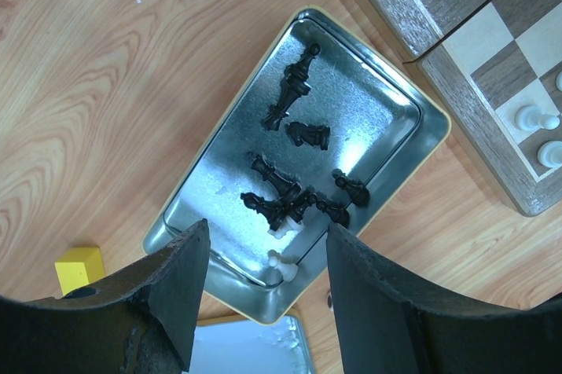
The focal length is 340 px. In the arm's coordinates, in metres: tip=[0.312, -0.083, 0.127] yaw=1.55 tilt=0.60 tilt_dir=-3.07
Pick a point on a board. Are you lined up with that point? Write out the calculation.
Board: pixel (493, 67)
Spot straight below the gripper: (277, 169)
Gap right in the picture ≈ 0.133 m
Gap up in the picture ≈ 0.074 m
Picture right, in the arm's axes = (cos(yaw), sin(yaw)) = (cos(1.55), sin(1.55)) = (0.021, 1.000)
Picture up, in the arm's axes = (-sin(yaw), cos(yaw)) = (-1.000, 0.021)
Move = gap right × picture right + gap up × picture up = 0.133 × (0.021, 1.000) + 0.074 × (-1.000, 0.021) = (-0.071, 0.135) m
New position = tip + move = (0.312, -0.083) + (-0.071, 0.135) = (0.241, 0.052) m
Length of the move = √((-0.071)² + 0.135²) = 0.153 m
Lined up (within 0.02 m)? 0.153 ≥ 0.02, so no
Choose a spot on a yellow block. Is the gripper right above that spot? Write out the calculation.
Yellow block: pixel (80, 269)
Spot straight below the gripper: (277, 169)
Gap right in the picture ≈ -0.153 m
Gap up in the picture ≈ -0.081 m
Picture right, in the arm's axes = (cos(yaw), sin(yaw)) = (cos(1.55), sin(1.55)) = (0.021, 1.000)
Picture up, in the arm's axes = (-sin(yaw), cos(yaw)) = (-1.000, 0.021)
Move = gap right × picture right + gap up × picture up = -0.153 × (0.021, 1.000) + (-0.081) × (-1.000, 0.021) = (0.078, -0.155) m
New position = tip + move = (0.312, -0.083) + (0.078, -0.155) = (0.390, -0.238) m
Length of the move = √(0.078² + (-0.155)²) = 0.174 m
Lined up (within 0.02 m)? 0.174 ≥ 0.02, so no
